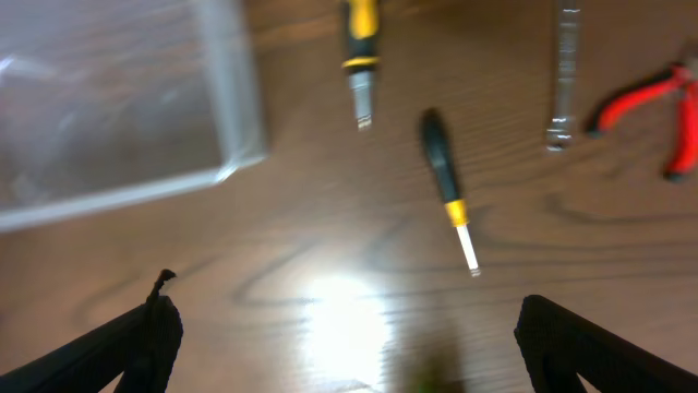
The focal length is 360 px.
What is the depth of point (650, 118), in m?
0.29
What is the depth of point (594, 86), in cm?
29.6
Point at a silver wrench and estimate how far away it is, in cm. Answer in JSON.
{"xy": [558, 135], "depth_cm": 30.4}
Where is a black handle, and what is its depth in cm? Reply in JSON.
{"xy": [434, 140], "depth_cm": 31.0}
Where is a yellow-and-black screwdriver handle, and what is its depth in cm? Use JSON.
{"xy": [354, 31], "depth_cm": 29.0}
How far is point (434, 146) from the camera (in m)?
0.31
